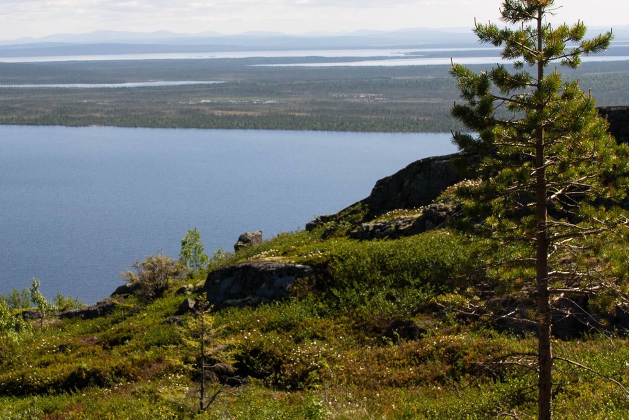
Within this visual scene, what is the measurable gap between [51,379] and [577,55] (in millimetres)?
19267

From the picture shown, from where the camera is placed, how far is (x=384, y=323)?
21242mm

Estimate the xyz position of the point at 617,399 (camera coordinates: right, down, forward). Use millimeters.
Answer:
(5167, 3251, 13666)

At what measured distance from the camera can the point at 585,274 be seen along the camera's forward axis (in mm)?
8898

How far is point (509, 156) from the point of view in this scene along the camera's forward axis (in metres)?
9.17

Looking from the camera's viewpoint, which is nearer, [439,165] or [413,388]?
[413,388]

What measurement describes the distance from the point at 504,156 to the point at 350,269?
14964mm

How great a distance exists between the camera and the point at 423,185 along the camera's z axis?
33581mm

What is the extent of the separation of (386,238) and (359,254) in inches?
114

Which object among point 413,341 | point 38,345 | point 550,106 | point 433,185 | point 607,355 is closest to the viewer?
point 550,106

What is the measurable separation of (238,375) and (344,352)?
9.74ft

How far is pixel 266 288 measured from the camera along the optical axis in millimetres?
24745

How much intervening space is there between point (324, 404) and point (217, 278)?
38.4 feet

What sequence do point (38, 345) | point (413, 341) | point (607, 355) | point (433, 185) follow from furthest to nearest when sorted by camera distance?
point (433, 185)
point (38, 345)
point (413, 341)
point (607, 355)

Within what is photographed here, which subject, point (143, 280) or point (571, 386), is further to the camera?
point (143, 280)

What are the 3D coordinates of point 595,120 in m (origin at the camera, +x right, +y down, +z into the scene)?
(3.16, -1.05, 8.65)

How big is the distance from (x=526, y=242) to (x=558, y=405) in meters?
5.74

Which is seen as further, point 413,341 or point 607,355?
point 413,341

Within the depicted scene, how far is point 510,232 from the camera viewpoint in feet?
30.1

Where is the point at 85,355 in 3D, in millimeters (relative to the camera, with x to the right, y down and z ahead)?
(-8091, 5151, 24415)

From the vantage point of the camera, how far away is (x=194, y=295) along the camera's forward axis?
27.3 metres

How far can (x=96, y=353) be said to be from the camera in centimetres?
2448

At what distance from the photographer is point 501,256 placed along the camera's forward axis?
31.2ft
